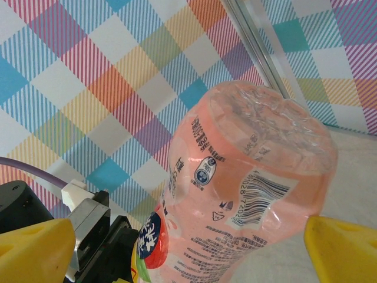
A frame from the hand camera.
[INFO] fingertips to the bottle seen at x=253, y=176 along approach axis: 1.0cm
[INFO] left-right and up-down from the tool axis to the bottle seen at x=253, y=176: Right 2.6cm, up 1.9cm
